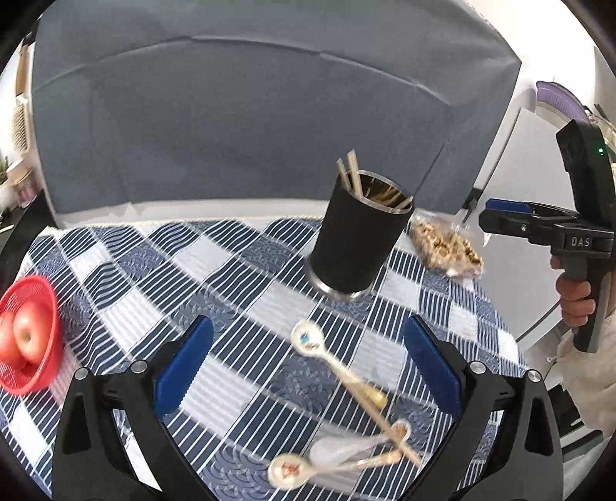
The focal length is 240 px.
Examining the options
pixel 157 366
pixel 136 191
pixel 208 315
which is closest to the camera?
pixel 157 366

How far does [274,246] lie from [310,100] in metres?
0.26

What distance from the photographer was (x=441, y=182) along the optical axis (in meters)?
0.57

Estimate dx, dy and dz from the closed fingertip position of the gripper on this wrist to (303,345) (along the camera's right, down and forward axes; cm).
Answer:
(-0.4, 8.3, 14.8)

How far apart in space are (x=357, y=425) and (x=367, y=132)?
0.49 meters

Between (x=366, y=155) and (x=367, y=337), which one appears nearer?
(x=367, y=337)

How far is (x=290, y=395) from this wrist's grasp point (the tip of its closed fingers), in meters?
0.16

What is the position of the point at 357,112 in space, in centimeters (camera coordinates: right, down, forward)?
(9.5, -25.9, 38.6)

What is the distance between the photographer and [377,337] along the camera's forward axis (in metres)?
0.31

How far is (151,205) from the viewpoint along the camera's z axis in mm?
402

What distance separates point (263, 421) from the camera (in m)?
0.20

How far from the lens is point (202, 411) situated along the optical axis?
19.2 centimetres

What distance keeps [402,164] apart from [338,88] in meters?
0.24

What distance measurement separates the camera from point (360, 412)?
228 millimetres

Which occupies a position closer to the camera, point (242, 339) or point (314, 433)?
point (314, 433)

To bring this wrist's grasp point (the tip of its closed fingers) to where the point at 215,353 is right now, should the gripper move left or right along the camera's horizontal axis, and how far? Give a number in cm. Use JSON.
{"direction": "left", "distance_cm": 10.6}

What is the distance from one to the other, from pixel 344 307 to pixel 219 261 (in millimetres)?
200

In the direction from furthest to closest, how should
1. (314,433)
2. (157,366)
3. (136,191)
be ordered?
(136,191) > (314,433) > (157,366)

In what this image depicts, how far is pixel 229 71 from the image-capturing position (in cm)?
27.9

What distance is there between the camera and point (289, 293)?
336mm

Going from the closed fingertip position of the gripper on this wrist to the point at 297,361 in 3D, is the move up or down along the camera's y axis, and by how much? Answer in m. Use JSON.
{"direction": "down", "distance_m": 0.098}

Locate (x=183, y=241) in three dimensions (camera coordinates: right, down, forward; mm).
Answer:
(-205, -16, 357)

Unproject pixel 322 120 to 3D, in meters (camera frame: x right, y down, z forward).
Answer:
(0.028, -0.235, 0.385)

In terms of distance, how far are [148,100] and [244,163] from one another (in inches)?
8.71

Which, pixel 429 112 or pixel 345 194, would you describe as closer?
pixel 345 194

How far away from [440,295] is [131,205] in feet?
2.11

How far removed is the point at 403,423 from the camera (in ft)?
0.72
